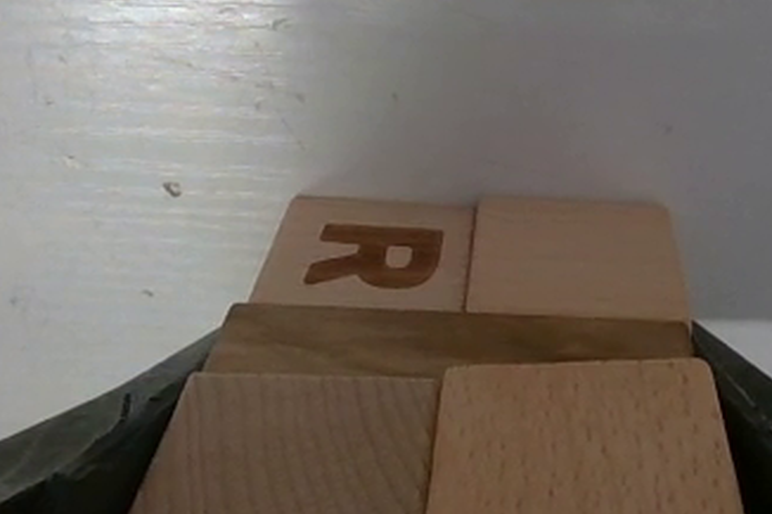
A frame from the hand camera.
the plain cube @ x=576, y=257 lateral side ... right
